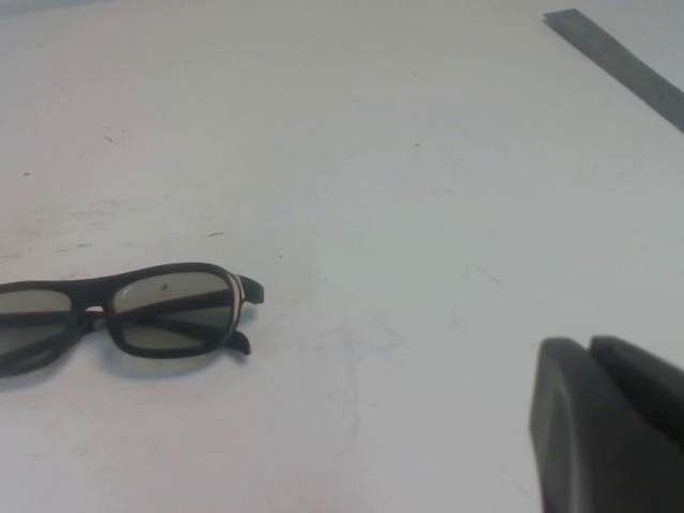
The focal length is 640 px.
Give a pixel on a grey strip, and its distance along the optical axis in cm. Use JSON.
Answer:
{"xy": [619, 64], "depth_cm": 49.0}

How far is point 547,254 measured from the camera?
339 mm

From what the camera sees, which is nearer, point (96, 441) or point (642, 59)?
point (96, 441)

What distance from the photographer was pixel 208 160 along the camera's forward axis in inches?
17.28

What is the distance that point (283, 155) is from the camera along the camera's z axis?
0.436 meters

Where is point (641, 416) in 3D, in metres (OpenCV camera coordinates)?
(0.041, 0.020, 0.087)

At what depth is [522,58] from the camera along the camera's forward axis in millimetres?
513

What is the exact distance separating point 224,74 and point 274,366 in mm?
325

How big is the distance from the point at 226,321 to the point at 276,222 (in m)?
0.095

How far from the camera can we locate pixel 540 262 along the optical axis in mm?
335

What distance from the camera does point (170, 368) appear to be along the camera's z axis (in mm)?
303

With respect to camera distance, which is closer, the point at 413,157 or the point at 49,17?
the point at 413,157

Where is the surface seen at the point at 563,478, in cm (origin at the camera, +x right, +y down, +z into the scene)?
(3.6, 3.4, 10.1)

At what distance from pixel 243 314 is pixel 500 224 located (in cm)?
15.2

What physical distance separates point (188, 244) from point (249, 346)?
0.307 feet

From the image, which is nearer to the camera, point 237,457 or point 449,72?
point 237,457

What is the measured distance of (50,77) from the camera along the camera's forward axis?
56.5cm

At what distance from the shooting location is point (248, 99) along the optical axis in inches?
19.76
